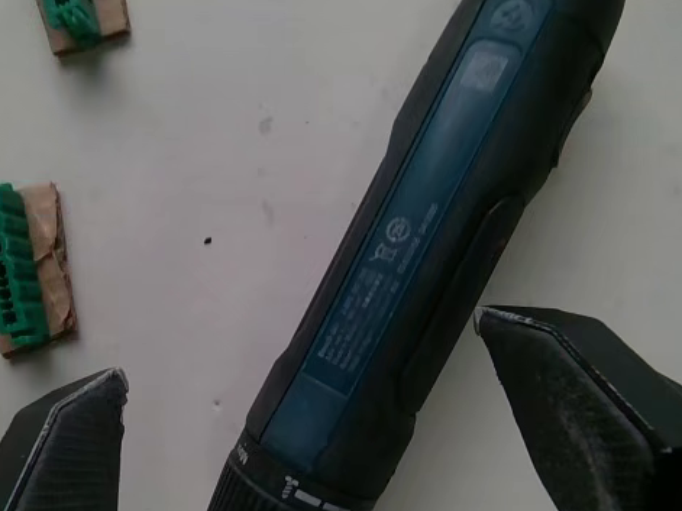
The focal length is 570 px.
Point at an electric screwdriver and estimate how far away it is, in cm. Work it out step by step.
Pixel: (494, 104)
Endpoints: (334, 255), (465, 323)
Size in pixels = sqrt((465 - 334)^2 + (323 - 255)^2) = 148 px
Actual size ≈ 3.2 cm
Distance from the camera = focal length * actual size / size in pixels = 570 * 3.2 / 148 = 12.3 cm
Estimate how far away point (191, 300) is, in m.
0.160
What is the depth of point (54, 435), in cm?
7.7
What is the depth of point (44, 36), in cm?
16.4
